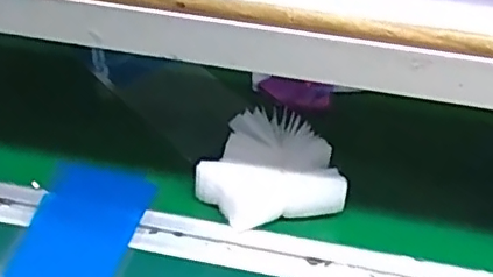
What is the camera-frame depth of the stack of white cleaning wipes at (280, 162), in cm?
58.1
